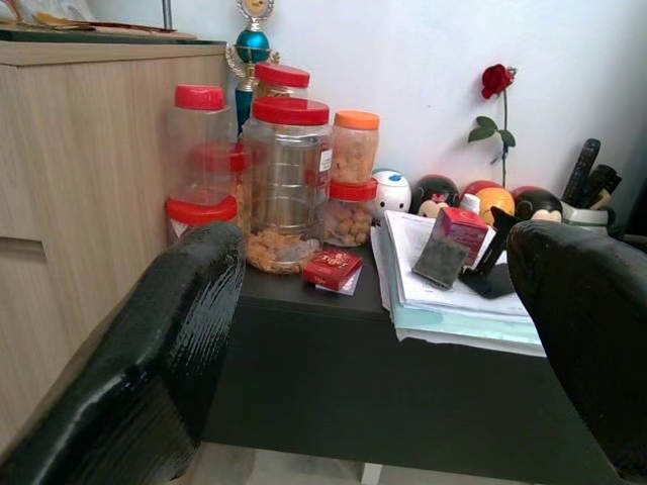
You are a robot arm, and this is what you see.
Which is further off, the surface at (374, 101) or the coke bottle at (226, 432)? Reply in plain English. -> No coke bottle in view, so I can't say.
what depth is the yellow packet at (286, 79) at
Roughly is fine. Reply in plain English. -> I can't find the yellow packet in this picture.
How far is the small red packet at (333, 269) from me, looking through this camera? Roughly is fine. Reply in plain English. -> Somewhere near 62 cm.
